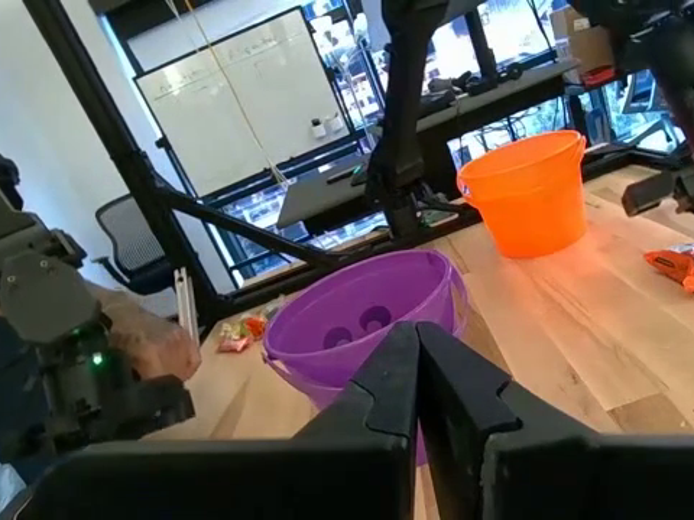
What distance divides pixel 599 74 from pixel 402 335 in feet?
8.159

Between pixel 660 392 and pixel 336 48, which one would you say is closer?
pixel 660 392

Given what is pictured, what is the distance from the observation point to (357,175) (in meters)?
1.180

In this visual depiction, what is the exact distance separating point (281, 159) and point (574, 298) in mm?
3219

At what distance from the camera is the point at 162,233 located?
0.761 metres

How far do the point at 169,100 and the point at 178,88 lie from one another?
10.2 cm

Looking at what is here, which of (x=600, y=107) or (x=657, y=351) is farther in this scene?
(x=600, y=107)

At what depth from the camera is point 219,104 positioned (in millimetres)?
3386

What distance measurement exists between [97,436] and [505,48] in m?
3.788

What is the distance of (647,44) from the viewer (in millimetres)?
369

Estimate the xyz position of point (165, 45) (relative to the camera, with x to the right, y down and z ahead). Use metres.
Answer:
(-1.252, -1.489, 3.352)

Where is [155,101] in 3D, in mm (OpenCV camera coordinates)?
(-1334, -1108, 3392)

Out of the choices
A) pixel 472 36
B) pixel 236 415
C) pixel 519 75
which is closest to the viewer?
pixel 236 415

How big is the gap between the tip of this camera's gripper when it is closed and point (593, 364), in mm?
296

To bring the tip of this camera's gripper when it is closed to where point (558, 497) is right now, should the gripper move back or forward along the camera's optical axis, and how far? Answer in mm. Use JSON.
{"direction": "back", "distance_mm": 67}

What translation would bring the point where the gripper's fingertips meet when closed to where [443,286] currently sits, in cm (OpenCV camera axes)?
(4.4, -0.2, 19.4)

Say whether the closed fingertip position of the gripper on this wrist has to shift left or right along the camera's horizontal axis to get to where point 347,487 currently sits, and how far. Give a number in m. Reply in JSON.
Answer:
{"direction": "left", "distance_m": 0.018}

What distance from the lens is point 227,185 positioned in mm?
3552

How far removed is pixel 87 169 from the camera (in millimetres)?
3277

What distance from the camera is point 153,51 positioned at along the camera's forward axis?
336.9 centimetres

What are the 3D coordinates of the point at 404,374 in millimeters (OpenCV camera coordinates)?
(9, 19, 76)

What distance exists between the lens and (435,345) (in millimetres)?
90

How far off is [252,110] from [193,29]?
2.171 ft

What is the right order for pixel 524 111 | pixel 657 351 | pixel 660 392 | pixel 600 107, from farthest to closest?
pixel 600 107
pixel 524 111
pixel 657 351
pixel 660 392

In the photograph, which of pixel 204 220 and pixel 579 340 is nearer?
pixel 579 340

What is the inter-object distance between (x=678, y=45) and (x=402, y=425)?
0.427m

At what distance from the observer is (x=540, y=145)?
0.597 meters
